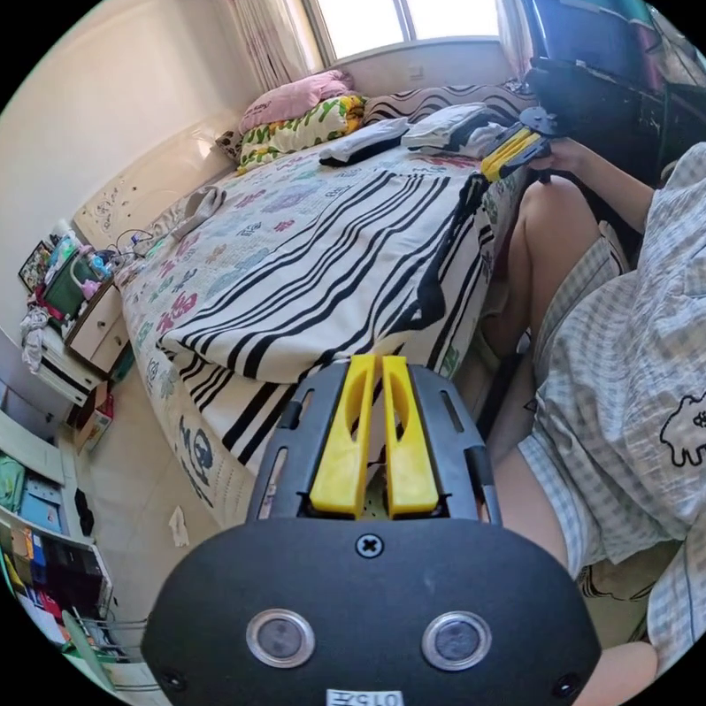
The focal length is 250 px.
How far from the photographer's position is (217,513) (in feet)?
0.803

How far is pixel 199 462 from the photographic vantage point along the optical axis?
10.13 inches

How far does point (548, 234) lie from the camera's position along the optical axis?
37.4 centimetres

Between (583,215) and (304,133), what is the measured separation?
1710mm

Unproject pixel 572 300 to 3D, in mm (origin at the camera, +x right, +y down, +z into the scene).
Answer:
(422, -103, 352)

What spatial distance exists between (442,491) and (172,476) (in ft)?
4.139

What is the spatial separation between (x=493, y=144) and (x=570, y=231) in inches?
16.03

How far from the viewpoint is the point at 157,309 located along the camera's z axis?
1.852 feet

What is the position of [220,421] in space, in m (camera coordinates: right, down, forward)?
(-0.151, 0.077, 0.255)

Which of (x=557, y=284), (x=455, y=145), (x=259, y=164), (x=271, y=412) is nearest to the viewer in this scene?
(x=271, y=412)

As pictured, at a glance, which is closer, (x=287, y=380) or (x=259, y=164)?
(x=287, y=380)

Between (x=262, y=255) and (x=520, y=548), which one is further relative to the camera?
(x=262, y=255)

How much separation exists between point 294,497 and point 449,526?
42 mm

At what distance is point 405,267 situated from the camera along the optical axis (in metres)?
0.313

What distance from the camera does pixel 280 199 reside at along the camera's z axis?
67.8 cm

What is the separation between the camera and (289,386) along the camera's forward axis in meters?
0.259

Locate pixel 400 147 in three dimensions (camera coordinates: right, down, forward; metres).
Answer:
(0.155, -0.757, 0.713)

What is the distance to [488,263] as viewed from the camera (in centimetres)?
54.1

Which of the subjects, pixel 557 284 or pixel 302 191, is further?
pixel 302 191

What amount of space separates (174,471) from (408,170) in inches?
55.63

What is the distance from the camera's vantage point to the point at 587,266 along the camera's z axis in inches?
12.38

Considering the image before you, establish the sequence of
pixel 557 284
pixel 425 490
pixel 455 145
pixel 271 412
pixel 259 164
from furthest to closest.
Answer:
1. pixel 259 164
2. pixel 455 145
3. pixel 557 284
4. pixel 271 412
5. pixel 425 490

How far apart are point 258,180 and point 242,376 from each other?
1.203 m
